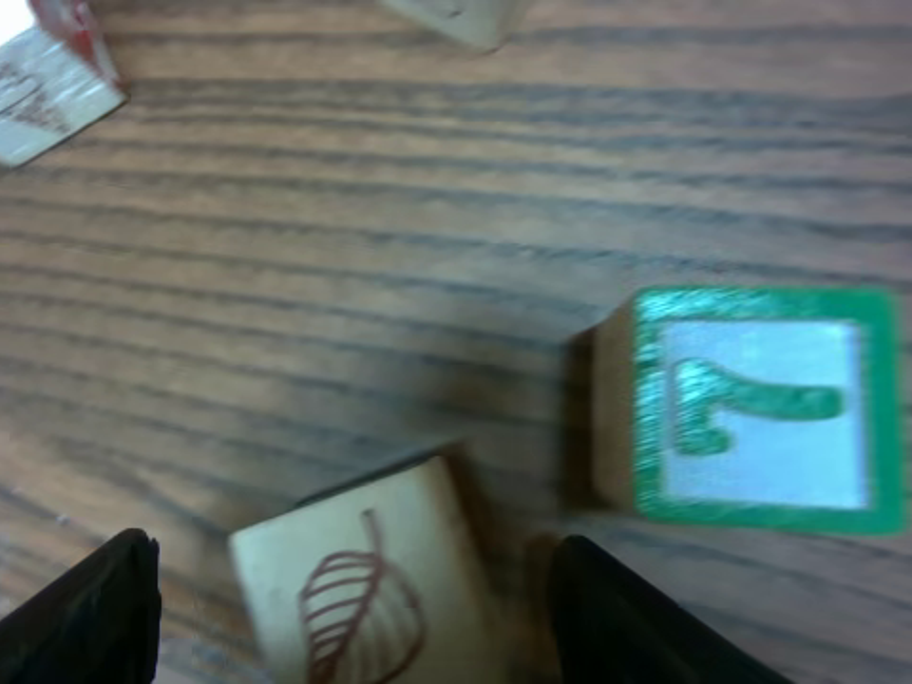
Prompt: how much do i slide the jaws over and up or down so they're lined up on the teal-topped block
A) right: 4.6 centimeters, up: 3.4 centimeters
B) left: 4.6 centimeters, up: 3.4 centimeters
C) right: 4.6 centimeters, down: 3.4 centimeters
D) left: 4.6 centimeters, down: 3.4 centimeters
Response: A

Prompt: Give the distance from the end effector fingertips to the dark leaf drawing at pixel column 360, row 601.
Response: 1.5 centimeters

